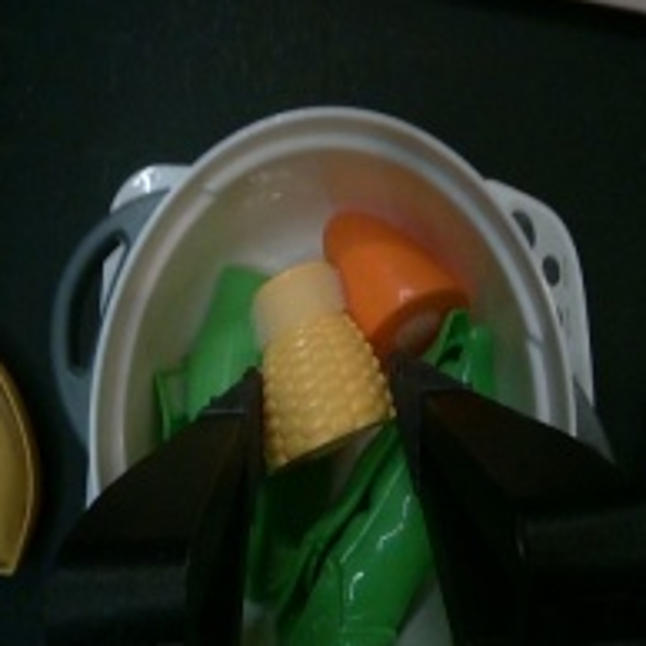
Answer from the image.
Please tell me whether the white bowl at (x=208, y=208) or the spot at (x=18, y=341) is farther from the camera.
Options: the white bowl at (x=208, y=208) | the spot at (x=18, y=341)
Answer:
the spot at (x=18, y=341)
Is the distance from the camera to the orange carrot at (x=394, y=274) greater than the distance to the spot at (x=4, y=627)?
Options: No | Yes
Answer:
No
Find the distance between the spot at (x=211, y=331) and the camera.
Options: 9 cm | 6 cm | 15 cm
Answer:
15 cm
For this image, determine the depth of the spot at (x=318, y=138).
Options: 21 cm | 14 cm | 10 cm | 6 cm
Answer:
14 cm
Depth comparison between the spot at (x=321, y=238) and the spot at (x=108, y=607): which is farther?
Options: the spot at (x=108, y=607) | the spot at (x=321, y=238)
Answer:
the spot at (x=321, y=238)
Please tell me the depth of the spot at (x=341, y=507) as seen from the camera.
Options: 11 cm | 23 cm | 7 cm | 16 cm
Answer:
16 cm
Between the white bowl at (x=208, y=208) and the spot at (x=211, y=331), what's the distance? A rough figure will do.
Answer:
3 cm.
